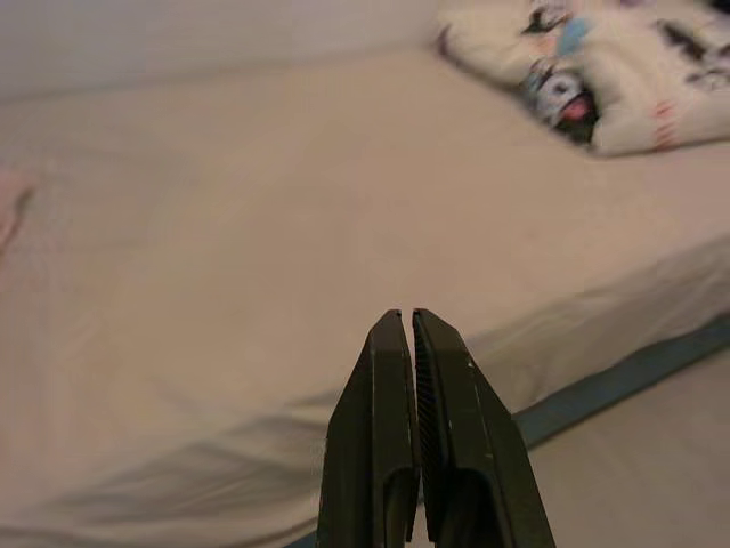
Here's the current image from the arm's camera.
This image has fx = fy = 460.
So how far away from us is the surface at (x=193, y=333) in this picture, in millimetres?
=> 496 millimetres
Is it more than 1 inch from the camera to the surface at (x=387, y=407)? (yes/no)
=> yes
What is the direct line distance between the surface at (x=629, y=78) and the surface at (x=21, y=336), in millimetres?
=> 935 millimetres
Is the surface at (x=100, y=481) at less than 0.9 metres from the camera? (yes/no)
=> yes
